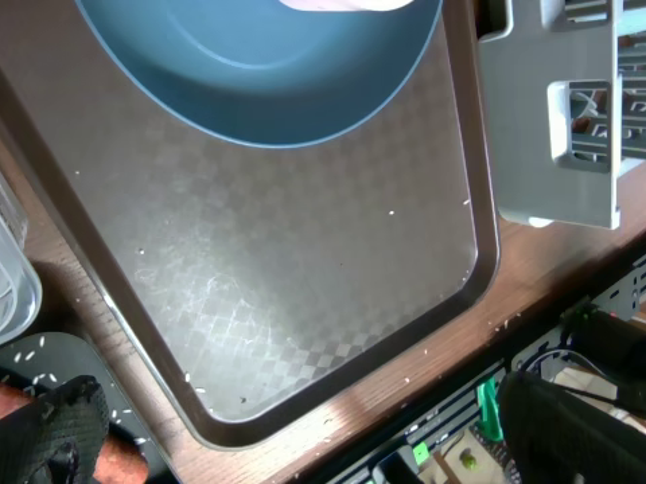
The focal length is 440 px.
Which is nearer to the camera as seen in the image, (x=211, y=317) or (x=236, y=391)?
(x=211, y=317)

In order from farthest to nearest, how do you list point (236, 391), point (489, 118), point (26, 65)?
point (489, 118), point (236, 391), point (26, 65)

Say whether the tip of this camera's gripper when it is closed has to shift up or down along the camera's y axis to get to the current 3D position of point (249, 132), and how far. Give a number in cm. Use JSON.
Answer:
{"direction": "up", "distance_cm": 9.3}

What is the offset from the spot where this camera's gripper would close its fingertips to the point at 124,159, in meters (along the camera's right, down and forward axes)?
(-0.108, -0.081, 0.150)

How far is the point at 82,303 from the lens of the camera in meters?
0.260

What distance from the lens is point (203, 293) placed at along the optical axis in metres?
0.293

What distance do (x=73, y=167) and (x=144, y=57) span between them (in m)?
0.073

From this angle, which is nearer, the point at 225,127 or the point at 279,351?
the point at 225,127

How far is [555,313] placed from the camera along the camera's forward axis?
0.477m

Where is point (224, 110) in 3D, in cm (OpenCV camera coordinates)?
(-5.5, -7.3, 24.0)

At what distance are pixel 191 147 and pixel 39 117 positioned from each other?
0.081m

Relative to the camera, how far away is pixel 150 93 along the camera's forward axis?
0.644 feet

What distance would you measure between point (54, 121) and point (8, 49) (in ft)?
0.125

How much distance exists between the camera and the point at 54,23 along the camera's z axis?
0.691 ft

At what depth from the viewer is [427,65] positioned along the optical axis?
32.0 cm

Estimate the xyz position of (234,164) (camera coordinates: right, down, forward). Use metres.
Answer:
(-0.057, -0.049, 0.276)

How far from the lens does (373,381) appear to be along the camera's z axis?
0.401m

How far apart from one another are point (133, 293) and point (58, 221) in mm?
65

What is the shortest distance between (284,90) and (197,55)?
0.056 m

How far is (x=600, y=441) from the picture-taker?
66 millimetres

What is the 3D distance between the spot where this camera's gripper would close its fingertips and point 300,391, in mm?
282

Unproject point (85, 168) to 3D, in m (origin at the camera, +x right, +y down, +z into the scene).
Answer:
(-0.133, -0.041, 0.237)

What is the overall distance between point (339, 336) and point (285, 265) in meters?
0.086

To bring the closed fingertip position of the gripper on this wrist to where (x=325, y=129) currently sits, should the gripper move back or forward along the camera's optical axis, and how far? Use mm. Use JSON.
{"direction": "forward", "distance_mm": 156}

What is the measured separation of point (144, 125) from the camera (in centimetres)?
24.4

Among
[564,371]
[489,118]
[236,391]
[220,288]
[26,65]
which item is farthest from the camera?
[564,371]

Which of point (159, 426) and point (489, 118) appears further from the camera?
point (489, 118)
